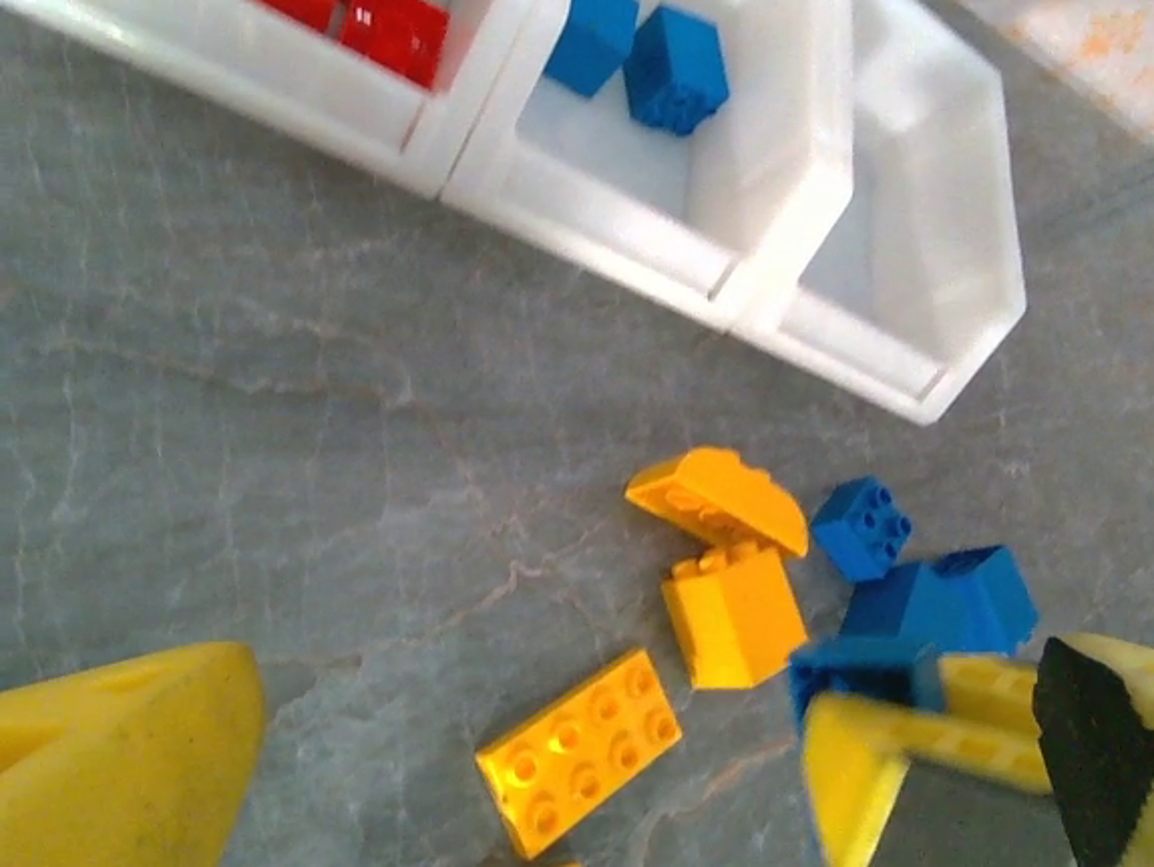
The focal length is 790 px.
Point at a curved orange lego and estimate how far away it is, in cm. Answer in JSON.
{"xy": [720, 495], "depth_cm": 27.4}
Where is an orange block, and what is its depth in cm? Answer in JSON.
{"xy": [734, 616], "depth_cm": 26.3}
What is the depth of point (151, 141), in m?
0.23
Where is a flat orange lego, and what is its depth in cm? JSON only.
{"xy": [580, 747], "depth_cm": 24.0}
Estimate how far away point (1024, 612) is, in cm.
35.2
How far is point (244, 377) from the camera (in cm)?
22.8
